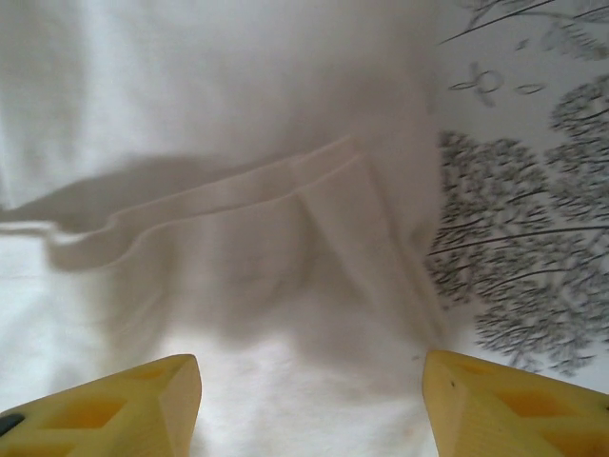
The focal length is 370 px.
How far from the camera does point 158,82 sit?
11.8cm

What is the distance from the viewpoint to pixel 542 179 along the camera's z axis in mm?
102

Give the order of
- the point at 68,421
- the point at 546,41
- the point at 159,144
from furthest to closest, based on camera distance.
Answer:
the point at 159,144
the point at 546,41
the point at 68,421

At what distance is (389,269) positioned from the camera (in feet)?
0.365

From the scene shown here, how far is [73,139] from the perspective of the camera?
0.409ft

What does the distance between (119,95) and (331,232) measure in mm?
83

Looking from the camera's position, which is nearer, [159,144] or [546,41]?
[546,41]

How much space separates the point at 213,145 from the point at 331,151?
37 millimetres

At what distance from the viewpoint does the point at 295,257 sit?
0.116m

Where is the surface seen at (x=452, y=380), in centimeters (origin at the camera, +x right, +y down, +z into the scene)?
(3.0, 3.2, 7.7)

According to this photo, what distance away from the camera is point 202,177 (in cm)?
11.9

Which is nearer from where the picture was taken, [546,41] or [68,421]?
[68,421]

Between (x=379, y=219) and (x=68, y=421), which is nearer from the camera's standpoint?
(x=68, y=421)

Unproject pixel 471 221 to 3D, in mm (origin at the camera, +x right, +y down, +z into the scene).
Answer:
(47, -2, 106)

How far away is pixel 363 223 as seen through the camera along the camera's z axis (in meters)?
0.111

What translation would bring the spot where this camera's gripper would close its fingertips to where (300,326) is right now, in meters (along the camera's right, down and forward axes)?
(-0.003, -0.005, 0.024)

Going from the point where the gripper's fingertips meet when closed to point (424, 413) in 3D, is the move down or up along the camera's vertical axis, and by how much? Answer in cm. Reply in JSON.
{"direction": "down", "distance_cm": 2.1}

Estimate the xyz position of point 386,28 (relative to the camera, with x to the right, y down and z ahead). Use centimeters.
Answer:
(2.3, -5.7, 10.5)

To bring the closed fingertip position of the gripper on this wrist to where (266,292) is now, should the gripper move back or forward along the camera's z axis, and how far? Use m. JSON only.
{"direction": "forward", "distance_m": 0.025}

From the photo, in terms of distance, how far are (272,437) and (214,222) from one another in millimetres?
74

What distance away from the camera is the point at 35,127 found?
126 millimetres

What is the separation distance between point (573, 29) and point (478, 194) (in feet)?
0.161

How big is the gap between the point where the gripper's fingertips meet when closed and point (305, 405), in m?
0.034

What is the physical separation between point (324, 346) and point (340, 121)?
6.9 cm

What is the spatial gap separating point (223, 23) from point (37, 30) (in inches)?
2.59

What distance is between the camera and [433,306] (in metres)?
0.110

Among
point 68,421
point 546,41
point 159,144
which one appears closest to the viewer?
point 68,421
